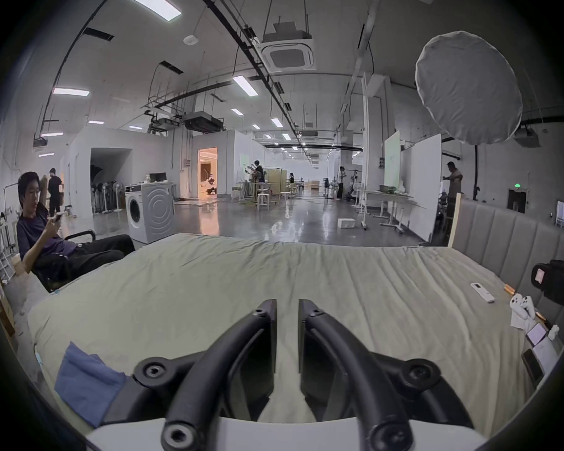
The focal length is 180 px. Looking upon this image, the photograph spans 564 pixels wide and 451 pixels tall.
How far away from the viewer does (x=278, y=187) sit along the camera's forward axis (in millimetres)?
6863

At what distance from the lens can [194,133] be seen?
6.69 metres

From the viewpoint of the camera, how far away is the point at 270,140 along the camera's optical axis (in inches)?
297.53

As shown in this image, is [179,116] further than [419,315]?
Yes

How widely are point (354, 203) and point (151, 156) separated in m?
8.37

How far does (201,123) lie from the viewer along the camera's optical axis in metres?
5.59

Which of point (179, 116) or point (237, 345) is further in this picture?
point (179, 116)

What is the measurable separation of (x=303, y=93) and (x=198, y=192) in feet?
19.92

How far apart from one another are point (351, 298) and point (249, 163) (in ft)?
25.82

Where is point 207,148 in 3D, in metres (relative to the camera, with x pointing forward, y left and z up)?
(6.700, 3.225, 3.323)

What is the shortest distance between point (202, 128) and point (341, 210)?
6188 mm

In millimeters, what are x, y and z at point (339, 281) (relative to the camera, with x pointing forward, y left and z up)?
(603, -209, -208)

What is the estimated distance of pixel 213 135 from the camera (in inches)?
258.44

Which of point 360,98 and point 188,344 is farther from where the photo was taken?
point 360,98

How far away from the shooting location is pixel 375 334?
0.35 meters

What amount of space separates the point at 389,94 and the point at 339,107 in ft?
7.70

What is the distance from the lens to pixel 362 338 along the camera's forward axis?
0.34 m

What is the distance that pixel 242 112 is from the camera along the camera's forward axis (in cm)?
663.8

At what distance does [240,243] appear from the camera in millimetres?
974

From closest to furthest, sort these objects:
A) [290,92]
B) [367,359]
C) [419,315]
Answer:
[367,359]
[419,315]
[290,92]

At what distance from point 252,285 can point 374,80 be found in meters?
4.74

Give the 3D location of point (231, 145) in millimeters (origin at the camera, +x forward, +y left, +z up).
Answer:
(6559, 2104, 3266)

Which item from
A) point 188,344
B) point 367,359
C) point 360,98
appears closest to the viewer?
point 367,359
